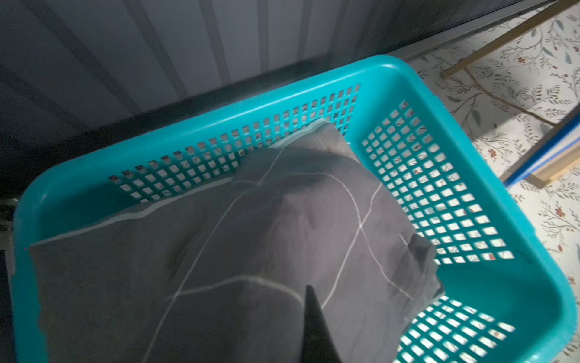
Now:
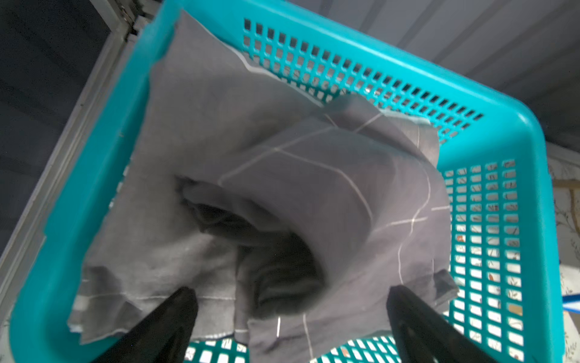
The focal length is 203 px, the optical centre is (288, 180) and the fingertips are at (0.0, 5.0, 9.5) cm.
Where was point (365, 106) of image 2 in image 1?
[263, 155]
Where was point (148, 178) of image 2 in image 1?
out of view
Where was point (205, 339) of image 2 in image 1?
out of view
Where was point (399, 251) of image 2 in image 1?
[372, 254]
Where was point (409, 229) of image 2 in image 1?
[363, 236]
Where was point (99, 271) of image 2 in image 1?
out of view
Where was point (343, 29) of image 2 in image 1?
[197, 120]
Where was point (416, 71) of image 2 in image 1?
[282, 100]
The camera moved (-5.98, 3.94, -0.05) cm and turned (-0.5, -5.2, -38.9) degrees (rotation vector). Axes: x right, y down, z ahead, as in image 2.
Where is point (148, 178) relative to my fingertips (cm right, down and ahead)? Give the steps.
Match in image 1: out of view, so can't triangulate
Estimated depth ~ 11.3 cm
Right of the camera = (x - centre x) * depth / focal length = (148 - 288) * 11.3 / 203 = -7.8 cm
Down from the camera = (y - centre y) * depth / focal length = (178 - 180) * 11.3 / 203 = -0.1 cm
From the fingertips = (right, down, depth) - fingertips = (-7.8, -0.1, 11.3) - (0.0, 5.0, 9.5) = (-7.8, -5.1, 1.8) cm
If I closed now, would that point be between the fingertips? no
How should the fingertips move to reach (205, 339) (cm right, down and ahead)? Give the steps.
Match in image 1: out of view, so can't triangulate
Estimated depth ~ 12.0 cm
Right of the camera ~ -4.9 cm
Down from the camera ~ 8.8 cm
From the fingertips = (right, down, depth) - fingertips = (-4.9, 8.8, 12.0) - (0.0, 5.0, 9.5) = (-4.9, 3.8, 2.5) cm
If I closed now, would that point be between the fingertips? no
